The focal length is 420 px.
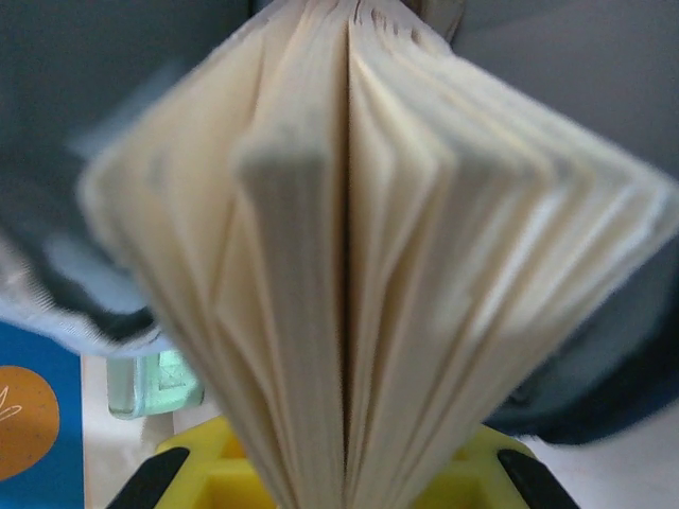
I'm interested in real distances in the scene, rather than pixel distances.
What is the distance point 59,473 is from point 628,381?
77.2 cm

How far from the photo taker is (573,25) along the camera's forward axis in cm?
20.8

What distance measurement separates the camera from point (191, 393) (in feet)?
1.911

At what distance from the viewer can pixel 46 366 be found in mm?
668

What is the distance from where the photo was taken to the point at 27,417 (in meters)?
0.634

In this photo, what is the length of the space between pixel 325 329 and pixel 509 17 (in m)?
0.252

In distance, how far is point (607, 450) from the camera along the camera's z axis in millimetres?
193

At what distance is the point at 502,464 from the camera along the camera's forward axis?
0.059 m

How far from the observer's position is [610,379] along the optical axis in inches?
7.39

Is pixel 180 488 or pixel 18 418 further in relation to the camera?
pixel 18 418

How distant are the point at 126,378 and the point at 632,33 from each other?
2.143 ft

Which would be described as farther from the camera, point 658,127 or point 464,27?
point 464,27

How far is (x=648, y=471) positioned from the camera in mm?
180

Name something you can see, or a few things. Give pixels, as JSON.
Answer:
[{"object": "thick book", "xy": [350, 212]}]

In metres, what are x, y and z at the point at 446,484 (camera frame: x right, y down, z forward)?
(0.015, 0.033, 0.059)

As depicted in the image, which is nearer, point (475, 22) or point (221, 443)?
point (221, 443)

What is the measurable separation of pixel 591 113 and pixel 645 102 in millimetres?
22

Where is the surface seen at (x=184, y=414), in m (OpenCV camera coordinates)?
(-0.248, 0.258, 0.670)
